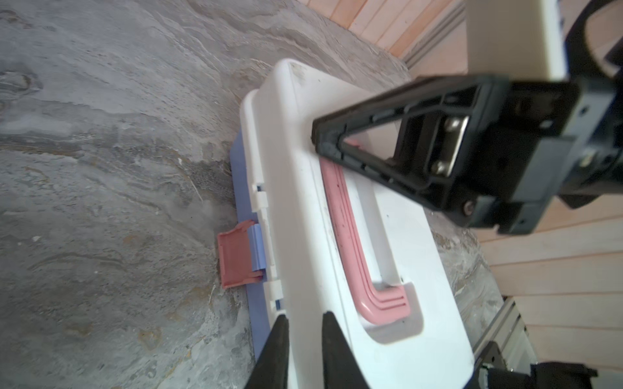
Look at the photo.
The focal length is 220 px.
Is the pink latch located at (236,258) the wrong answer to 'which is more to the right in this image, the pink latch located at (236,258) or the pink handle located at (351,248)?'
Yes.
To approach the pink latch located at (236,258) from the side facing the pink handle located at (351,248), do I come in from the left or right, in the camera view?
Right.
